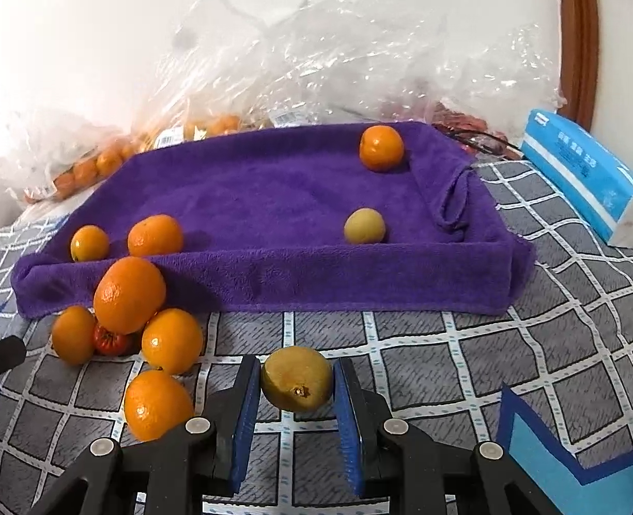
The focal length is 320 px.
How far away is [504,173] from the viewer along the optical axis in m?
0.266

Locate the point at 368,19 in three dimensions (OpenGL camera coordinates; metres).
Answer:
(0.053, 0.229, -0.241)

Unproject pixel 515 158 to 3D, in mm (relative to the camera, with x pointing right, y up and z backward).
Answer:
(224, 115, -296)

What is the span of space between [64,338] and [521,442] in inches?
9.36

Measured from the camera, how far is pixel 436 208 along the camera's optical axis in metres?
0.206

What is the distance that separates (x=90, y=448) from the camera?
5.4 centimetres

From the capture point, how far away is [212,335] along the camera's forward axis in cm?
16.1

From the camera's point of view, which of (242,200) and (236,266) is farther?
(242,200)

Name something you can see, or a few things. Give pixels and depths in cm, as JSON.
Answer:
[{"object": "small red fruit", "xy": [111, 340], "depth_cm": 14.4}, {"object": "checked cloth", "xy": [446, 347], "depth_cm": 14.5}, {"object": "yellow-green fruit", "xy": [296, 379], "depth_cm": 10.5}]

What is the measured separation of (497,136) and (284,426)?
372 mm

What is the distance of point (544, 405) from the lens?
0.108 m

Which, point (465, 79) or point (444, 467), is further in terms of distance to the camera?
point (465, 79)

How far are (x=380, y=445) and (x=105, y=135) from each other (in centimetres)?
49.8

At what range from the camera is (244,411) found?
0.272 feet

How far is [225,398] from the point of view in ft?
0.280

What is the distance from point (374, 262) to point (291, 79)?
27.4 cm

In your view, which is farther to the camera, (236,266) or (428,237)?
(428,237)

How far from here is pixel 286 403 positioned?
0.340 ft
